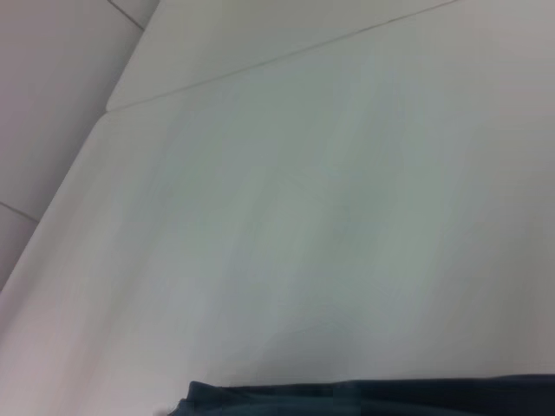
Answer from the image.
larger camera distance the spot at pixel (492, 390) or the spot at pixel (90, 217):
The spot at pixel (90, 217).
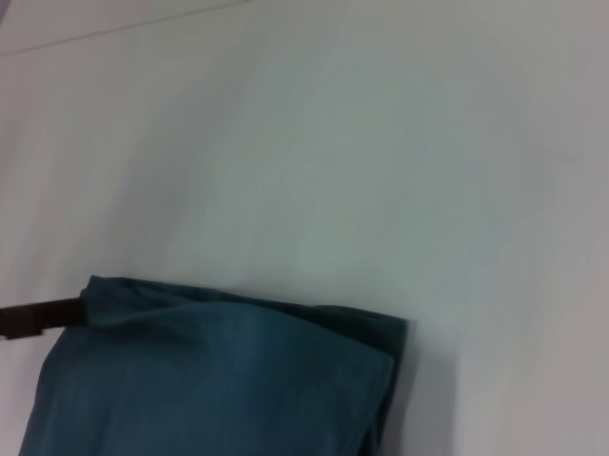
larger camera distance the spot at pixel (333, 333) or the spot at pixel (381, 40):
The spot at pixel (381, 40).
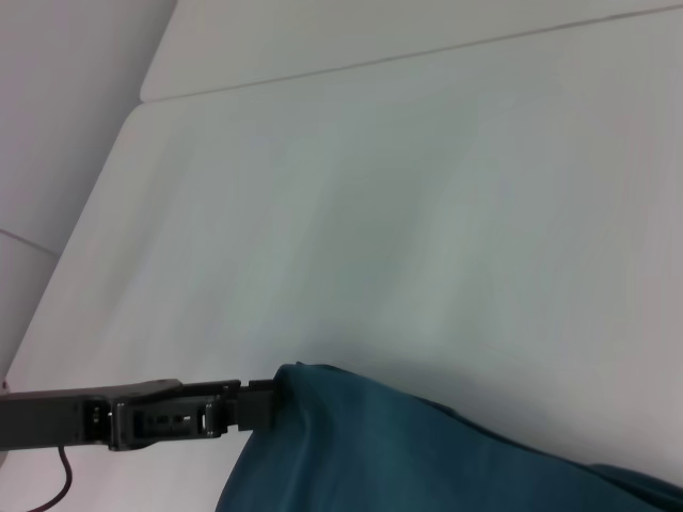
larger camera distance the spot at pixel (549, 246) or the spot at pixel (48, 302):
The spot at pixel (48, 302).
